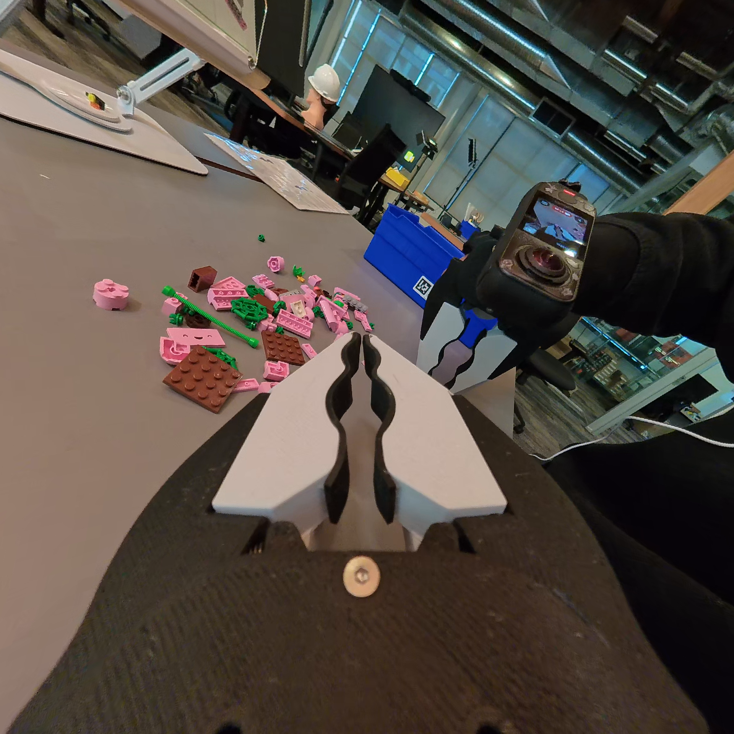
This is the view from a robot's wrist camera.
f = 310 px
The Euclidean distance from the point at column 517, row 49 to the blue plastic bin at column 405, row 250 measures 224.5 inches.
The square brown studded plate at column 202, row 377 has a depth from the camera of 7.0 inches.
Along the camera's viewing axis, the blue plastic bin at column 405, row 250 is 21.4 inches out.
